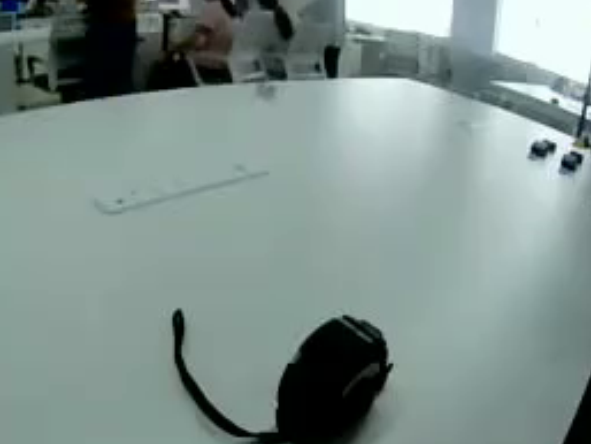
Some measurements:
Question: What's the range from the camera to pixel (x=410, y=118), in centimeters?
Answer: 142.7 centimeters.

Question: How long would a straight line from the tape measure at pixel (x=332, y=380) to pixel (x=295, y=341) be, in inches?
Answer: 5.3 inches.

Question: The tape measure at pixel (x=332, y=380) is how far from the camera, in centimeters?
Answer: 31.1 centimeters.

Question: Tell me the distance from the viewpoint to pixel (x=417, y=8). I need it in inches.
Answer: 213.9 inches.

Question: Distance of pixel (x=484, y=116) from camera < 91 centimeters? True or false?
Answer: False.

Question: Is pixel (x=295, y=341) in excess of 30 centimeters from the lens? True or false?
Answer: True.

